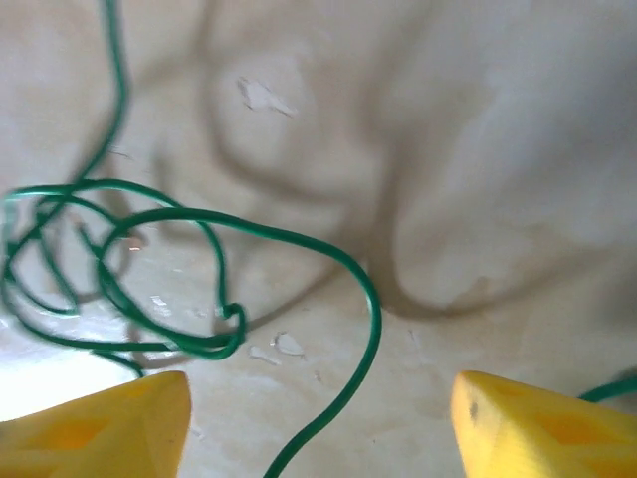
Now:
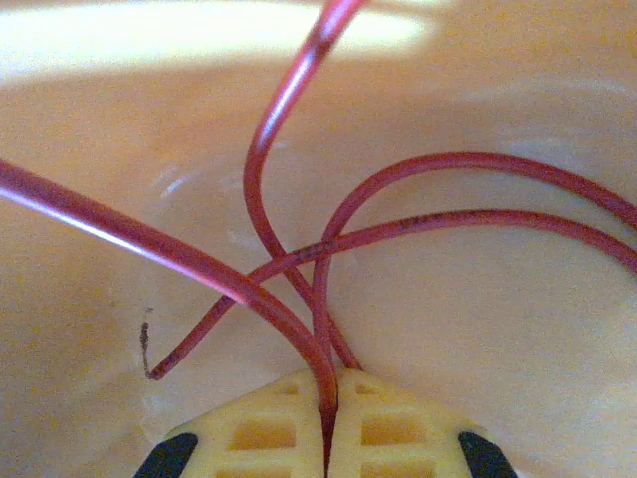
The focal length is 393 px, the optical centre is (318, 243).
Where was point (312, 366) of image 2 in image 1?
moved
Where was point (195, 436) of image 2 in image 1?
on the gripper
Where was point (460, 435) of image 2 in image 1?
on the gripper
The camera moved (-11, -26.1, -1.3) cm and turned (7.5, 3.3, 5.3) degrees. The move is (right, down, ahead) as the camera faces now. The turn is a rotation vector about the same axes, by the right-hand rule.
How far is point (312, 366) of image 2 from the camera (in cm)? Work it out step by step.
Match in image 1: it moved, so can't triangulate
Depth by eye ≈ 7.5 cm
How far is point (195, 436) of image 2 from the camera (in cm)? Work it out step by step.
Match in image 1: it moves with the camera, so can't triangulate
Depth by eye ≈ 6.3 cm
